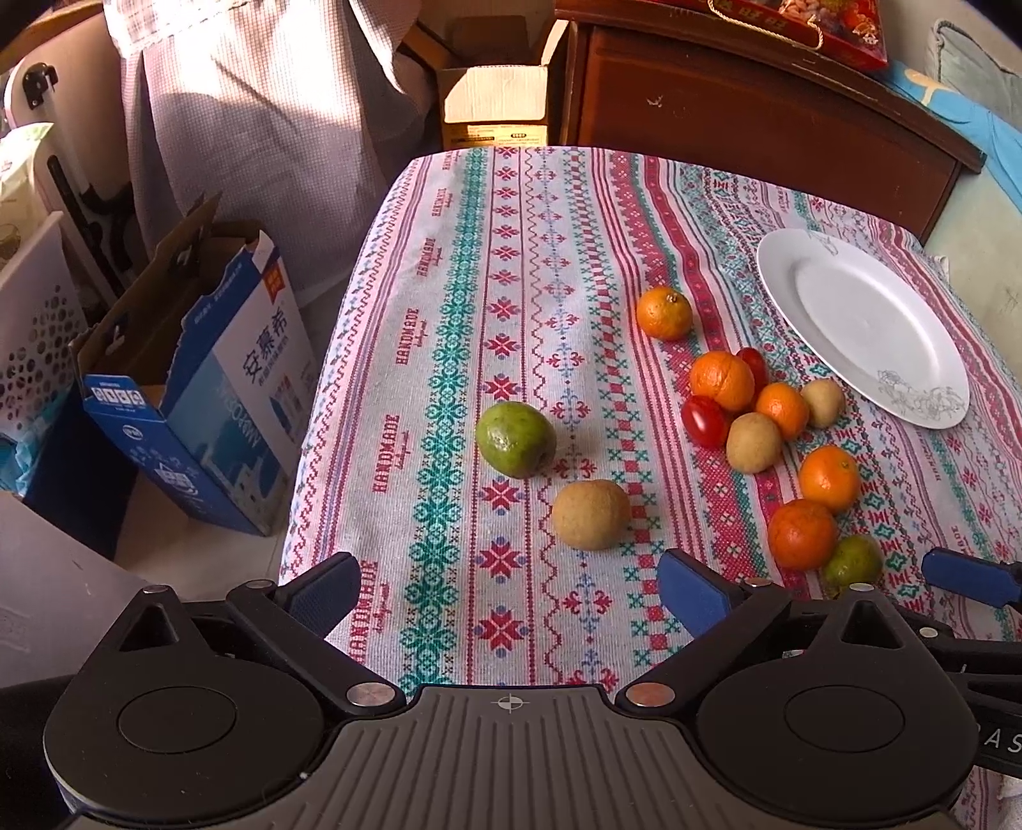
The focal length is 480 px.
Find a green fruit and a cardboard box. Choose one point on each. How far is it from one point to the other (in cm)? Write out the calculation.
Green fruit: at (516, 439), depth ~ 18.1 cm
Cardboard box: at (197, 373), depth ~ 34.9 cm
Gap in the image plane ~ 28.4 cm
Depth gap = 34.9 - 18.1 = 16.8 cm
Distance = sqrt(gap in the image plane**2 + depth gap**2) = sqrt(28.4**2 + 16.8**2) = 33.0 cm
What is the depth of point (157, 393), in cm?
31.7
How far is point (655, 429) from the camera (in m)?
0.219
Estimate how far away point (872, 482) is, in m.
0.204
